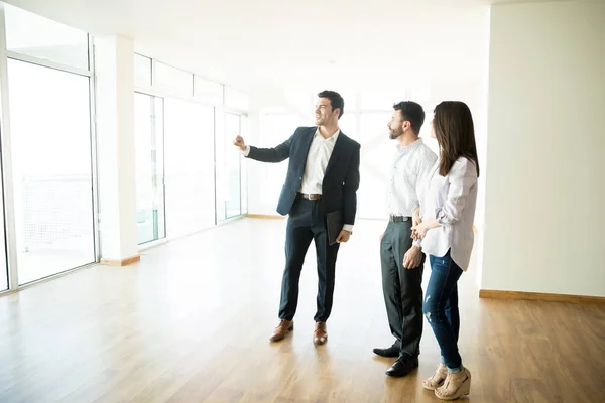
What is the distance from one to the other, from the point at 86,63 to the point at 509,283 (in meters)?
5.00

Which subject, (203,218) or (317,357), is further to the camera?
(203,218)

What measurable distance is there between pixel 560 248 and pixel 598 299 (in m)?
0.55

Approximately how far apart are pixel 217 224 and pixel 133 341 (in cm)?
583

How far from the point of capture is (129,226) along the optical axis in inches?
230

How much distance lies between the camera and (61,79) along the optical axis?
5.22m

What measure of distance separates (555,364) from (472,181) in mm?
1521

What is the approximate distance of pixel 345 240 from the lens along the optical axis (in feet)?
10.9

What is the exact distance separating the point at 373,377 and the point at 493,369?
2.45 feet

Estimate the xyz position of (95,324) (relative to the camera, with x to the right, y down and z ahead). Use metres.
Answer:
(-1.54, 0.92, 3.67)

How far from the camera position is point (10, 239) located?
455 cm

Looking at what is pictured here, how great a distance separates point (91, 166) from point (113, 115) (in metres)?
0.66

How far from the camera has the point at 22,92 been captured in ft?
15.6

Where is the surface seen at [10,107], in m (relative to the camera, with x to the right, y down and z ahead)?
(-2.72, -0.88, 4.60)

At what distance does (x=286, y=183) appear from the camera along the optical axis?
3379mm

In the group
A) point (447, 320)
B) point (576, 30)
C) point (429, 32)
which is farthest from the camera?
point (429, 32)

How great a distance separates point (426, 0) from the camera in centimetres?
430

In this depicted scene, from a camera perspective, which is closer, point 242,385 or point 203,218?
point 242,385

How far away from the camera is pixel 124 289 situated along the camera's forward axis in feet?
15.3

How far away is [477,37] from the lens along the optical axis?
554 centimetres

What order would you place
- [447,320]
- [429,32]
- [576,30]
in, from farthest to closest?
[429,32] > [576,30] > [447,320]

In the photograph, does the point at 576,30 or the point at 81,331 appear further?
the point at 576,30

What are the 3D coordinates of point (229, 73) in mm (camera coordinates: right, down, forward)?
(-1193, -2099, 8055)
